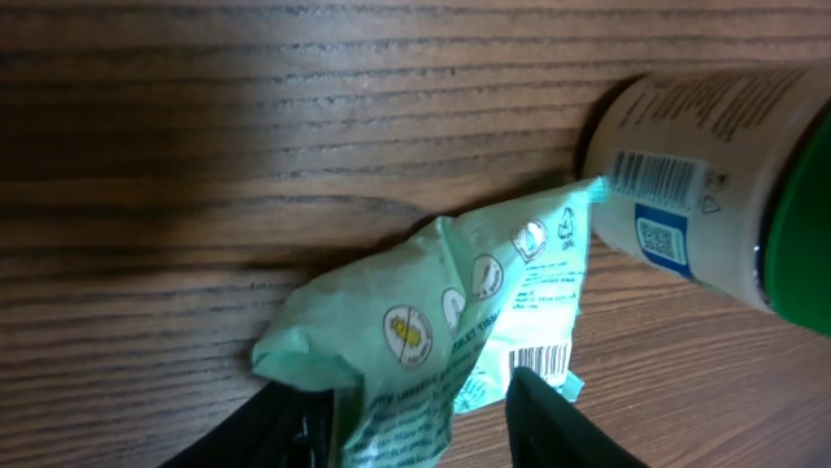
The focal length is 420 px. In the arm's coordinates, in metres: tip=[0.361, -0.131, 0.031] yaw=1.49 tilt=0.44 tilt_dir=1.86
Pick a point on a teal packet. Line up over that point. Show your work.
Teal packet: pixel (379, 332)
Spot straight below the gripper: (412, 384)
Error right in the picture ~ -0.006 m
Error up in the picture ~ 0.012 m
Picture right, in the arm's axes = (cos(yaw), sin(yaw)) = (cos(1.49), sin(1.49)) = (0.081, 0.997)
Picture up, in the arm's axes = (-sin(yaw), cos(yaw)) = (-0.997, 0.081)
Move = error right * picture right + error up * picture up = -0.006 * (0.081, 0.997) + 0.012 * (-0.997, 0.081) = (-0.012, -0.005) m
New position = tip + move = (0.361, -0.131) + (-0.012, -0.005) = (0.349, -0.136) m
Distance to move = sqrt((-0.012)**2 + (-0.005)**2) = 0.013 m
Lined up already (within 0.02 m)? 0.013 < 0.02, so yes
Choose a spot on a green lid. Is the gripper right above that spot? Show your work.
Green lid: pixel (797, 252)
Spot straight below the gripper: (412, 384)
Error right in the picture ~ 0.076 m
Error up in the picture ~ 0.031 m
Picture right, in the arm's axes = (cos(yaw), sin(yaw)) = (cos(1.49), sin(1.49)) = (0.081, 0.997)
Picture up, in the arm's axes = (-sin(yaw), cos(yaw)) = (-0.997, 0.081)
Move = error right * picture right + error up * picture up = 0.076 * (0.081, 0.997) + 0.031 * (-0.997, 0.081) = (-0.025, 0.078) m
New position = tip + move = (0.361, -0.131) + (-0.025, 0.078) = (0.336, -0.053) m
Distance to move = sqrt((-0.025)**2 + 0.078**2) = 0.082 m
Lined up (within 0.02 m)? 0.082 >= 0.02, so no
